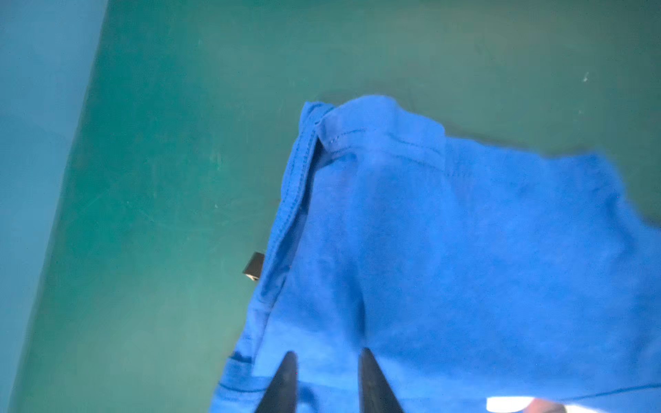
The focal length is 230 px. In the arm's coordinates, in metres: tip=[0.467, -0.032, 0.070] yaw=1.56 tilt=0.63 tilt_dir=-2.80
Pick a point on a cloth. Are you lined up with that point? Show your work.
Cloth: at (471, 258)
Going straight down, the gripper lands at: (348, 305)
Gap right in the picture ≈ 0.072 m
Gap up in the picture ≈ 0.029 m
Picture right, in the arm's axes = (cos(yaw), sin(yaw)) = (cos(1.56), sin(1.56)) = (0.011, 1.000)
Picture up, in the arm's axes = (-sin(yaw), cos(yaw)) = (-1.000, 0.011)
Move = gap right * picture right + gap up * picture up = 0.072 * (0.011, 1.000) + 0.029 * (-1.000, 0.011) = (-0.028, 0.072) m
Target = tip + move = (0.467, -0.032) + (-0.028, 0.072) = (0.439, 0.040) m
Length of the move = sqrt((-0.028)^2 + 0.072^2) = 0.077 m
Lined up (within 0.02 m)? 0.077 >= 0.02, so no
